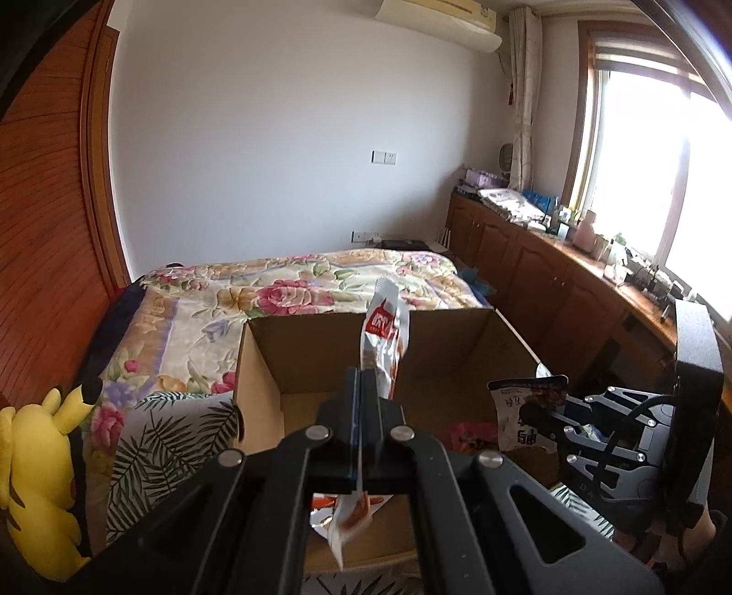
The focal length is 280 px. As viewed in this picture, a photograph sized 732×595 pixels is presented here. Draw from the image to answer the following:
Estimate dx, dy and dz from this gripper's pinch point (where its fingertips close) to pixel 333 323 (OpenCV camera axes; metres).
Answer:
(-0.033, -0.013, 0.170)

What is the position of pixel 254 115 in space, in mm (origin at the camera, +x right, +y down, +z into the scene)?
(-673, -1162, 1350)

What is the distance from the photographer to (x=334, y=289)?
1.05 m

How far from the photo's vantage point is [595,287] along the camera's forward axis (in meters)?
0.96

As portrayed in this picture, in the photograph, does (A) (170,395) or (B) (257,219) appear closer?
(A) (170,395)

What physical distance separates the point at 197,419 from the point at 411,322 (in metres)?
0.29

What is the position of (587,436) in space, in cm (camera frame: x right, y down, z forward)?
(15.1, 8.9, 12.8)

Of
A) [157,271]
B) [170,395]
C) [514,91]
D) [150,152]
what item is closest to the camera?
[170,395]

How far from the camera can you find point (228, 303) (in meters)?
0.91

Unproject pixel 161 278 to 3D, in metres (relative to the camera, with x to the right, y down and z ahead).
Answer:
(-0.835, -0.104, 0.937)

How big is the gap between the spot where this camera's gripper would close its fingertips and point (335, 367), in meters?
0.21

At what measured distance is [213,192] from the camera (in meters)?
1.56

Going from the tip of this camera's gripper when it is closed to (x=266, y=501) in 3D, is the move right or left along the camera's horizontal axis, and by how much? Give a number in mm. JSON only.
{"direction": "left", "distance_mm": 22}

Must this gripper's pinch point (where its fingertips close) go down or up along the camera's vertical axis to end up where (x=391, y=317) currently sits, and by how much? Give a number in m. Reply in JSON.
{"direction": "up", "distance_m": 0.028}

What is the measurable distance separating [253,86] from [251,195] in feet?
2.44

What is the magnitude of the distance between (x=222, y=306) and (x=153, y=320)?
0.845 feet

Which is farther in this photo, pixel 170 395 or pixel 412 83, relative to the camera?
pixel 412 83

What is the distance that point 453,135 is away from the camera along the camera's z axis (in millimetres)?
1739

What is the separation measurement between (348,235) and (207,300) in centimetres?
131.1

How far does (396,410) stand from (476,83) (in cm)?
235.1

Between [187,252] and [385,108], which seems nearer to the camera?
[385,108]

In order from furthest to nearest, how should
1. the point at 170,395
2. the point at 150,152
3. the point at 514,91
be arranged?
the point at 514,91
the point at 150,152
the point at 170,395

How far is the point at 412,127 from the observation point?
65.08 inches

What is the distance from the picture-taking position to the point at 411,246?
81.53 inches

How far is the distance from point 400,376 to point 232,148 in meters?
1.75

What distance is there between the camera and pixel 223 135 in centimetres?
136.2

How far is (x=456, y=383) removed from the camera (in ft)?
1.27
